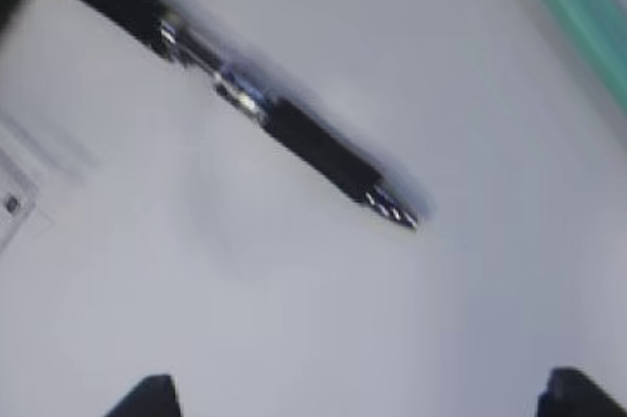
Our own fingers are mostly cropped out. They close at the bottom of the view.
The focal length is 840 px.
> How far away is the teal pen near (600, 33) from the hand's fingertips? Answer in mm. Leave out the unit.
137
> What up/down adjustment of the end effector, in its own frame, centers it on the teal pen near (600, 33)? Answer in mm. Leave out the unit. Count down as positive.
-27
